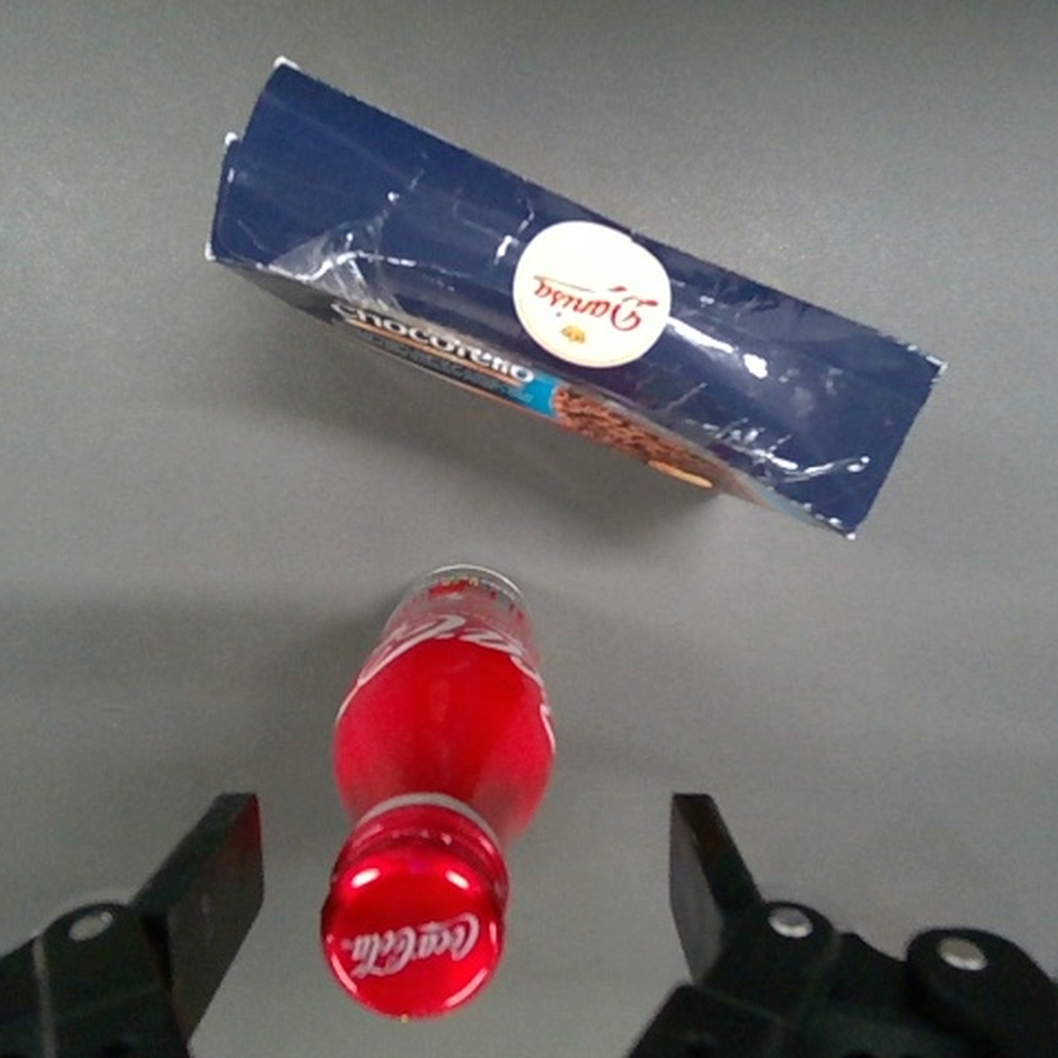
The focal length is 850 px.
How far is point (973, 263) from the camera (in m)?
0.296
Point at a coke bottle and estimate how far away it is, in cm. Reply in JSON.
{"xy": [441, 750], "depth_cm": 16.3}
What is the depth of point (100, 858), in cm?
31.4
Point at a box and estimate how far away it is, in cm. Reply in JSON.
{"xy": [397, 236], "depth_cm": 17.2}
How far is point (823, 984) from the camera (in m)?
0.089
